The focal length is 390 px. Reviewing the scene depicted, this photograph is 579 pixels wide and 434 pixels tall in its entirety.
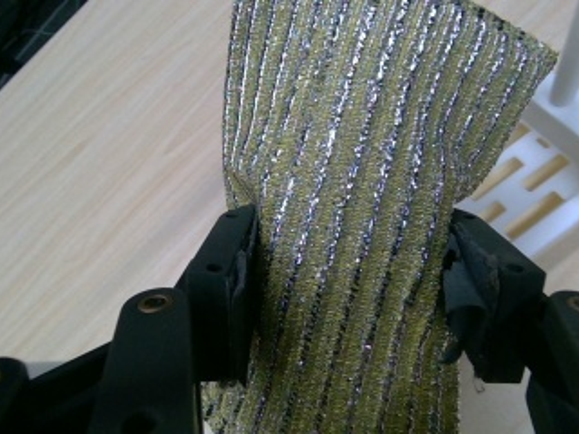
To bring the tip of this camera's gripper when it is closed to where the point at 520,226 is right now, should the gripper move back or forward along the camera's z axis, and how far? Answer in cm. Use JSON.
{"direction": "forward", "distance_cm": 1.8}

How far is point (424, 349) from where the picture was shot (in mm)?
80

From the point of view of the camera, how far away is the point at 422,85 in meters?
0.08

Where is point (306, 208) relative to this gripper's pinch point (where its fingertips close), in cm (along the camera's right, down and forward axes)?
(-1.3, -0.9, -2.7)

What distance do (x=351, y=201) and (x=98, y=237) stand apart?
7.27 inches

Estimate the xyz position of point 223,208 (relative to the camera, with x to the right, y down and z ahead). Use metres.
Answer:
(-0.032, -0.004, 0.198)

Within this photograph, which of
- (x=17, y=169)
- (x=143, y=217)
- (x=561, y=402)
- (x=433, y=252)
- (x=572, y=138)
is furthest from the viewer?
(x=17, y=169)

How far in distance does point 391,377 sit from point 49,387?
2.42 inches

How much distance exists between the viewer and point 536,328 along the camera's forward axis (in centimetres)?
6.7

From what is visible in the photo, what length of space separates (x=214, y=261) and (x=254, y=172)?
27 mm

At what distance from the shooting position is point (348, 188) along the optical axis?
0.08 metres

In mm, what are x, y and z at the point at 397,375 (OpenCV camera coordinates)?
(22, 33, 79)

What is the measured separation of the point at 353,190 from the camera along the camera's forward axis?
0.08 m

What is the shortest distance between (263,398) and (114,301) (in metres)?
0.15

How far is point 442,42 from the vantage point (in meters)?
0.08

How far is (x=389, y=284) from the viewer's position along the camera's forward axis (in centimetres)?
8.1

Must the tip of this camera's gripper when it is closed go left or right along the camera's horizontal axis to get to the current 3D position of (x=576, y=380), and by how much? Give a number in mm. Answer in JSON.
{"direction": "right", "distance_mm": 24}

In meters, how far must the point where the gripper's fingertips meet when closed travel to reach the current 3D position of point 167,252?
0.12

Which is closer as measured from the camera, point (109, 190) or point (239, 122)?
point (239, 122)

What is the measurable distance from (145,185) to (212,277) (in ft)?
0.55

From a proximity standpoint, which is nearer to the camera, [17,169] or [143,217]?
[143,217]

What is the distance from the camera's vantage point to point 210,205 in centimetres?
20.1

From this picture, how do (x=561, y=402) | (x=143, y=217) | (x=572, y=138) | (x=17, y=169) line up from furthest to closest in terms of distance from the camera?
(x=17, y=169) → (x=143, y=217) → (x=572, y=138) → (x=561, y=402)

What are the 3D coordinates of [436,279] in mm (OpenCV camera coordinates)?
(31, 13, 81)

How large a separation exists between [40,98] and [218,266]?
28.1 centimetres

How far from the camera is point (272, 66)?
0.10 meters

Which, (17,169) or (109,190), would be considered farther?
(17,169)
